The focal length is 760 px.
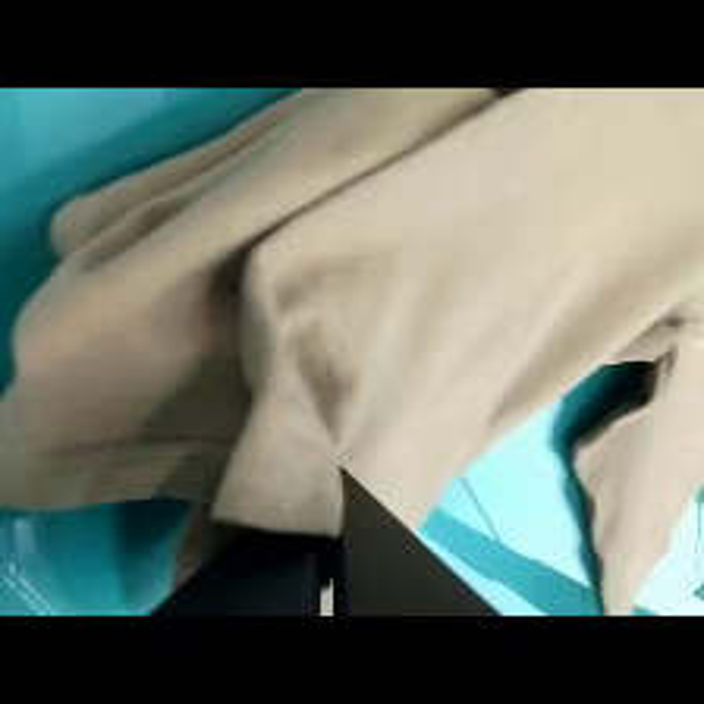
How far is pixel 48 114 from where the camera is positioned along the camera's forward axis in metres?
0.15

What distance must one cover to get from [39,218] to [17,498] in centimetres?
6.2

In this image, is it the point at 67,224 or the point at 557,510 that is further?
the point at 557,510

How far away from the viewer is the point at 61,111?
156mm

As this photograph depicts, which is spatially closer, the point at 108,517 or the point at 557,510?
the point at 108,517

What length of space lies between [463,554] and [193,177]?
20.2 centimetres

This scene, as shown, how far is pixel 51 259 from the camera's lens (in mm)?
162

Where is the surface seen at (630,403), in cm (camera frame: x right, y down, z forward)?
(14.5, 1.9, 36.3)

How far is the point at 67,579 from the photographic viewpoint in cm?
18.1

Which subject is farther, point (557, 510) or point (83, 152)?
point (557, 510)

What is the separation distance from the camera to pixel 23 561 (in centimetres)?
17.3

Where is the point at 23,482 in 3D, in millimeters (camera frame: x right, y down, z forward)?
(-68, 26, 167)

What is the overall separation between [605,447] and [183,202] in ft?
0.85

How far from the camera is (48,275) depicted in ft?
0.53

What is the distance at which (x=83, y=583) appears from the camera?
0.18 metres

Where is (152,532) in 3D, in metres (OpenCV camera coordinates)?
(-0.045, 0.043, 0.195)

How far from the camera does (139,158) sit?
170mm

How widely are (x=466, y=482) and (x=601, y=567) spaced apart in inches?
5.59

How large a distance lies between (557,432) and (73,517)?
0.23 m

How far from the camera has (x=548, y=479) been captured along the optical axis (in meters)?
0.34
